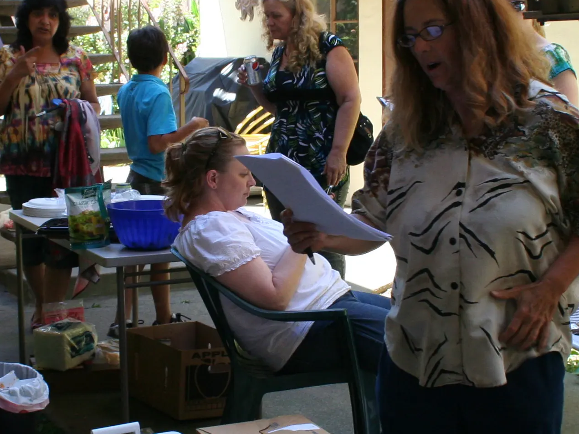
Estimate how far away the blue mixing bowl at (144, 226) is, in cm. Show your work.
Edge pixels: (111, 223), (179, 223)
Real span ≈ 25.6 cm
Apparent span = 179 - 111 = 68 px
Focal length ≈ 1100 px
Depth = focal length * real span / apparent span = 1100 * 25.6 / 68 = 414.1 cm
